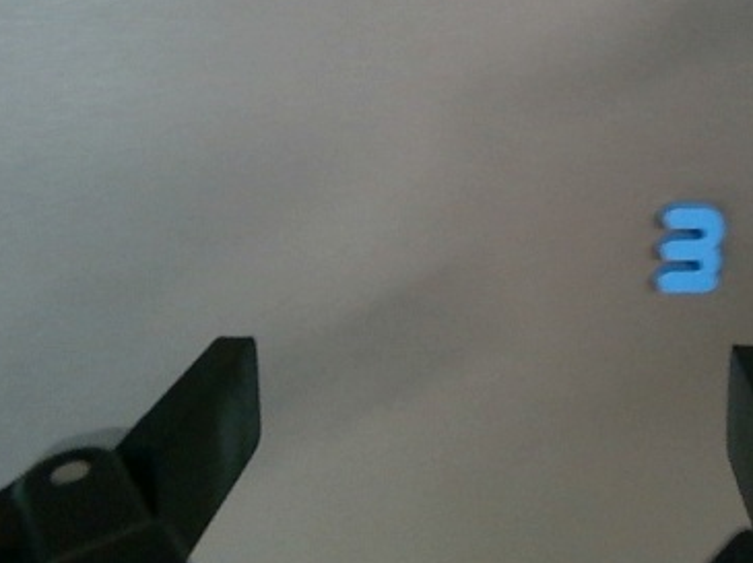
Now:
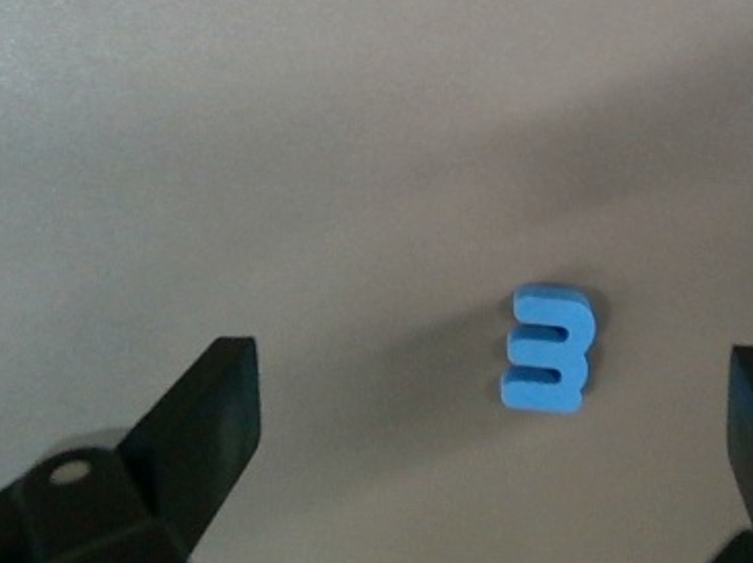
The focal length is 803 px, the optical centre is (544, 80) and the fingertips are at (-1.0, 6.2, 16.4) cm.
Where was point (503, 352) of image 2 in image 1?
[656, 254]
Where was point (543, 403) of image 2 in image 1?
[689, 287]
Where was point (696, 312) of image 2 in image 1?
out of view
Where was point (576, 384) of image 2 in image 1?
[713, 269]
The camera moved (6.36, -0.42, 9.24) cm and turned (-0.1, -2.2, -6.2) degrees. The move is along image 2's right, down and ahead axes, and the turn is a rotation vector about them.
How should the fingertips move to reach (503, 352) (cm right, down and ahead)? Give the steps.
In image 1: (656, 254)
Lens distortion: small
Without the rotation = (656, 254) rotated by (0.1, 2.2, 6.2) degrees = (668, 266)
Disparity in x = 668 − 503 = 165 px
Pixels from centre = 668 − 544 = 124 px
Depth = (focal length × move right − pixels from centre × move ahead) ÷ disparity = (803 × 6.36 − 124 × 9.24) ÷ 165 = (5107.08 − 1145.76) ÷ 165 = 3961.32 ÷ 165 = 24.0 cm
Right of the camera = (x − centre x) × depth ÷ focal length = (503 − 544) × 24.0 ÷ 803 = -1.2 cm
Down from the camera = (y − centre y) × depth ÷ focal length = (352 − 80) × 24.0 ÷ 803 = 8.1 cm
Offset = (right, down, depth) − fingertips = (-1.2, 8.1, 24.0) − (-1.0, 6.2, 16.4) = (-0.2, 1.9, 7.6) cm
If I closed now, would that point be between the fingertips? no
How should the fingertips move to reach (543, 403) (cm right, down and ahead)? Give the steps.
In image 1: (689, 287)
Lens distortion: small
Without the rotation = (689, 287) rotated by (0.1, 2.2, 6.2) degrees = (698, 303)
Disparity in x = 698 − 543 = 155 px
Pixels from centre = 698 − 544 = 154 px
Depth = (focal length × move right − pixels from centre × move ahead) ÷ disparity = (803 × 6.36 − 154 × 9.24) ÷ 155 = (5107.08 − 1422.96) ÷ 155 = 3684.12 ÷ 155 = 23.8 cm
Right of the camera = (x − centre x) × depth ÷ focal length = (543 − 544) × 23.8 ÷ 803 = 0.0 cm
Down from the camera = (y − centre y) × depth ÷ focal length = (403 − 80) × 23.8 ÷ 803 = 9.6 cm
Offset = (right, down, depth) − fingertips = (0.0, 9.6, 23.8) − (-1.0, 6.2, 16.4) = (1.0, 3.4, 7.4) cm
If I closed now, would that point be between the fingertips? no
